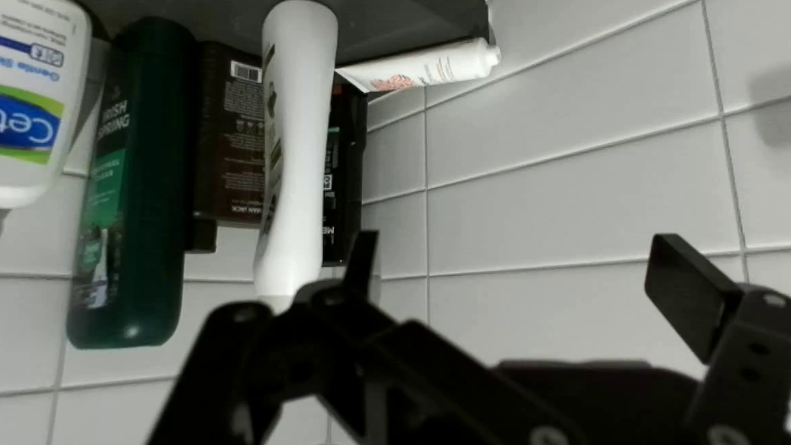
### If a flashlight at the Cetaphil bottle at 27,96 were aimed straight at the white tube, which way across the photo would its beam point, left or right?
right

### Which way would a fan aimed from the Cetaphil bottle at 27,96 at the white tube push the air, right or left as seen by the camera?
right

